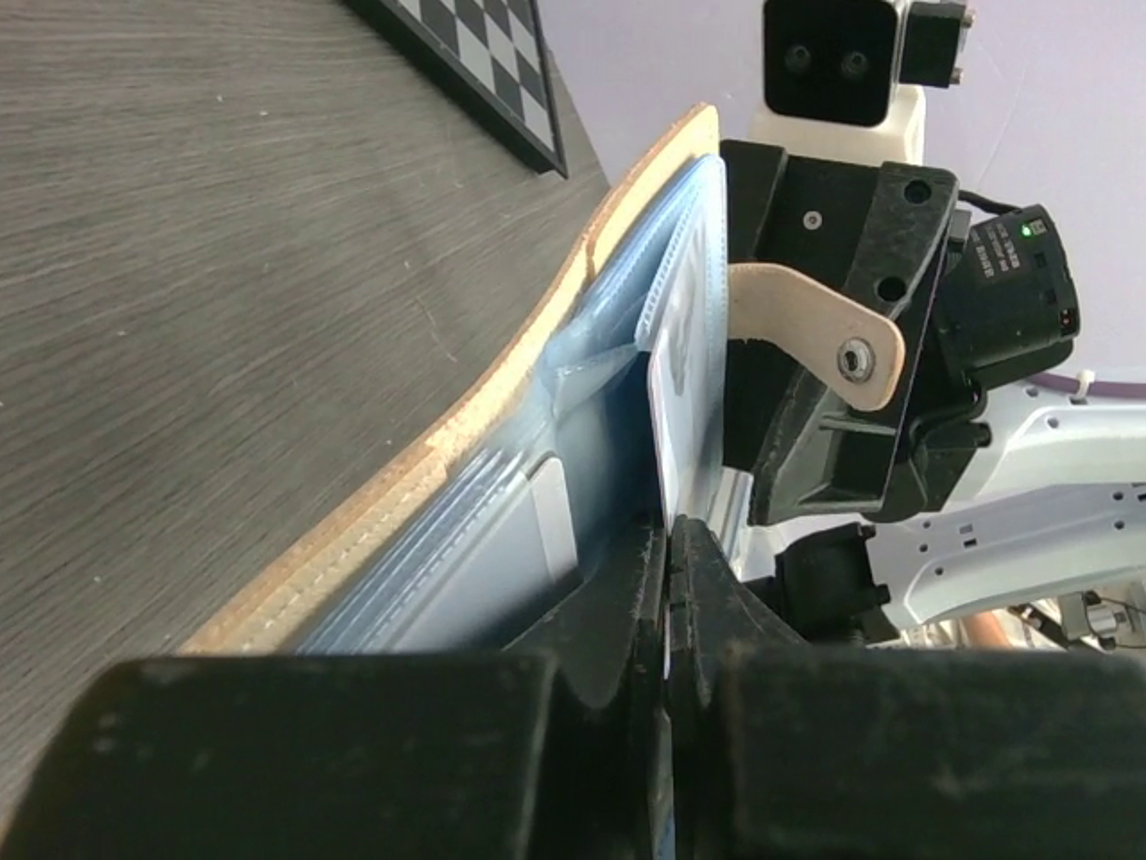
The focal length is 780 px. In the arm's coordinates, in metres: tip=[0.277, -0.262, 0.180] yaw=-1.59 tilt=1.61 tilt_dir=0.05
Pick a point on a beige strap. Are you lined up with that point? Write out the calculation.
Beige strap: at (790, 312)
Going straight down, the gripper lands at: (108, 710)
Error right in the picture ≈ 0.009 m
Error up in the picture ≈ 0.059 m
Picture right, in the arm's axes = (cos(yaw), sin(yaw)) = (cos(-1.59), sin(-1.59)) = (-0.019, -1.000)
Picture up, in the arm's axes = (-sin(yaw), cos(yaw)) = (1.000, -0.019)
Move = error right * picture right + error up * picture up = 0.009 * (-0.019, -1.000) + 0.059 * (1.000, -0.019) = (0.059, -0.010) m
Goal = tip + move = (0.277, -0.262) + (0.059, -0.010) = (0.336, -0.272) m
Distance to move = sqrt(0.059^2 + (-0.010)^2) = 0.060 m
Lined up (within 0.02 m)? 0.060 >= 0.02, so no
